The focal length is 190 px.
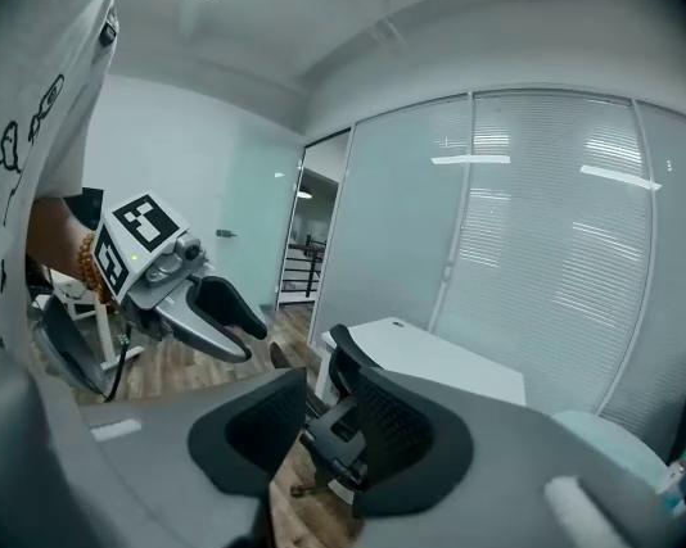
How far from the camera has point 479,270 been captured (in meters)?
1.038

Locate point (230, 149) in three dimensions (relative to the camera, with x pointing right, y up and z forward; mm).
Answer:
(-1357, 1533, 1942)

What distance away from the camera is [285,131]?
2.309 metres

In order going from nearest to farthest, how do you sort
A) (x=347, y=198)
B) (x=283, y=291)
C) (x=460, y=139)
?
(x=460, y=139) < (x=347, y=198) < (x=283, y=291)

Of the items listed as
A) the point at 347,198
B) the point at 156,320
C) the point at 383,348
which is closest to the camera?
the point at 156,320

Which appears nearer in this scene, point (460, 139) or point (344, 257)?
point (460, 139)

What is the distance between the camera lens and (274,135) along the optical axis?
2227 millimetres

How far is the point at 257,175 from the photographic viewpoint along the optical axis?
2.266m

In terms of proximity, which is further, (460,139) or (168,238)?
(460,139)

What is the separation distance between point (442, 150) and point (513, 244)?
82.0cm

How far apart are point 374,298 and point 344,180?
1.246 metres

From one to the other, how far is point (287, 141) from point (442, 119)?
2058 mm

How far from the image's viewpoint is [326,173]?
9.107ft

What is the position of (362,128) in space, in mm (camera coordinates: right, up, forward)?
(217, 1519, 1770)

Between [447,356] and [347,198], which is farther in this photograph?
[347,198]

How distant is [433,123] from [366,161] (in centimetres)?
68.7

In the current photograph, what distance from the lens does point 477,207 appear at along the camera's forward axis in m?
1.054

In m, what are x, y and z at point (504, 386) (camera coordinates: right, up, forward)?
(0.699, -0.482, 0.631)

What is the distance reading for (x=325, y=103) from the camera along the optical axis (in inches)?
85.46

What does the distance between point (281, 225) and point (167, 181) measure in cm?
157.0

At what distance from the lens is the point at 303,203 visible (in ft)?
9.822

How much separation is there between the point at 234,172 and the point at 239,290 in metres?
2.556

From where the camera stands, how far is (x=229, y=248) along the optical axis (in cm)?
228.6
